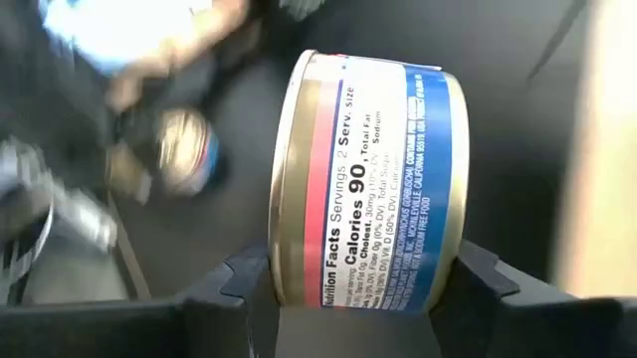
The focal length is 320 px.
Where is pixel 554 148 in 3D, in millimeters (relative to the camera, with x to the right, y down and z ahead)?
(254, -34, 350)

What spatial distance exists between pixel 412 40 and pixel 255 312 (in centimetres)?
45.3

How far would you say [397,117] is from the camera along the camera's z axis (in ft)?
0.25

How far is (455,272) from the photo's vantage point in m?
0.07

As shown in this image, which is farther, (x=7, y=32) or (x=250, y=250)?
(x=7, y=32)

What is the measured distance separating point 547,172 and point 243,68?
16.29 inches

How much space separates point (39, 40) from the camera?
20.7cm

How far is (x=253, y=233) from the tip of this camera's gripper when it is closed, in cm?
30.1

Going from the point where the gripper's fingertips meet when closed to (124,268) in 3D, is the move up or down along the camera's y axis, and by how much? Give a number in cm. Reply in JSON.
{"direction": "down", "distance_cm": 9.5}

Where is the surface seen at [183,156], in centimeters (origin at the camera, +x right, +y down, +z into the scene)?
(-16.9, -2.9, 39.3)

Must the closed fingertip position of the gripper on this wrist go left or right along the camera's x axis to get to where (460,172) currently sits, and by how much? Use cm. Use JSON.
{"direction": "right", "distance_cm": 2.1}

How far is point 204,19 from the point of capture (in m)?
0.46

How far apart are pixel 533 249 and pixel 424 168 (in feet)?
1.04

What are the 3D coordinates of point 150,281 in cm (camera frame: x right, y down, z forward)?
(-21.2, 12.6, 39.7)

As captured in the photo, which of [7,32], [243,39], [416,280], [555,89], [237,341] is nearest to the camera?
[237,341]

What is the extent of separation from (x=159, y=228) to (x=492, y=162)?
417 millimetres

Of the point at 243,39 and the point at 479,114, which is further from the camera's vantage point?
the point at 243,39

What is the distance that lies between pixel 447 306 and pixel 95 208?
48.0 cm

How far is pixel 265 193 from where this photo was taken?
40.6 centimetres

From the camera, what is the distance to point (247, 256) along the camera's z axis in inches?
3.02

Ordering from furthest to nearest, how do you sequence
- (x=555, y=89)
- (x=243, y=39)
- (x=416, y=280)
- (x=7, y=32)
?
(x=243, y=39), (x=555, y=89), (x=7, y=32), (x=416, y=280)

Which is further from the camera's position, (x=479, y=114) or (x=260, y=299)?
(x=479, y=114)

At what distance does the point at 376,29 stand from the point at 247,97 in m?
0.21

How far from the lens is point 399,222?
0.07 m

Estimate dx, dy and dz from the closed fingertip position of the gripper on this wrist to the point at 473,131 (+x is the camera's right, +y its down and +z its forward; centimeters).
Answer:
(16.6, -7.5, 26.9)

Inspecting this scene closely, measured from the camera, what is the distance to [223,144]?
1.452ft

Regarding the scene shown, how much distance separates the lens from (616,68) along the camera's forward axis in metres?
0.36
